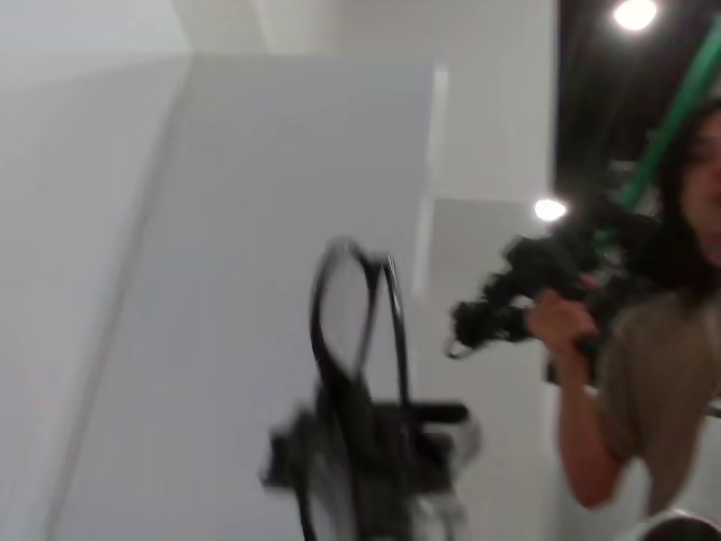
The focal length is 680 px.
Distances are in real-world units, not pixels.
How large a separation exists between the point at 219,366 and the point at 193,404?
0.176 feet

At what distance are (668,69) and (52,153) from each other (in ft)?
12.40

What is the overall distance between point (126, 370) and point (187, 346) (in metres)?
0.08

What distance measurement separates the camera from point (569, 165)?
467.2 cm

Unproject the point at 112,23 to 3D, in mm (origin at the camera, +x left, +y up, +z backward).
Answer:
(285, 297, -822)

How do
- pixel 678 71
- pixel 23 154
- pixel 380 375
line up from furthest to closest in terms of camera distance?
pixel 678 71 > pixel 380 375 > pixel 23 154

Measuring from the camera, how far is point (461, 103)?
7.005 ft

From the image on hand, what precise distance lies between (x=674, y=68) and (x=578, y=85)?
1.661ft

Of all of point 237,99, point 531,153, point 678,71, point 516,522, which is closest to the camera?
point 237,99

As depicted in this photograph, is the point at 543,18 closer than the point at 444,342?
No

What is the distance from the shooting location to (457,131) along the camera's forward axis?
2.10m

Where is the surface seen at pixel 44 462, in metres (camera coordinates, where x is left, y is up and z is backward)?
(0.341, -0.209, -0.766)

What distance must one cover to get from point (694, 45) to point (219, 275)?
3500 millimetres

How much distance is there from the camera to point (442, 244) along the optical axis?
194.9 cm

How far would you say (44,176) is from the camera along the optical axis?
2.342 feet

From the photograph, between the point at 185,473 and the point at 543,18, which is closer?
the point at 185,473

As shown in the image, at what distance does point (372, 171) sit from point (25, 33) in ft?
1.47

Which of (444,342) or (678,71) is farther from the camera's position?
(678,71)

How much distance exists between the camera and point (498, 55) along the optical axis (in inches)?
86.32

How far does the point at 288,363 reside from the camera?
2.762 feet

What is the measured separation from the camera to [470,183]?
201.7 centimetres

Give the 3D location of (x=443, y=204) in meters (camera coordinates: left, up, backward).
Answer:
(-0.264, 0.202, -2.001)

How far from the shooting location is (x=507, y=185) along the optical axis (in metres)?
2.00
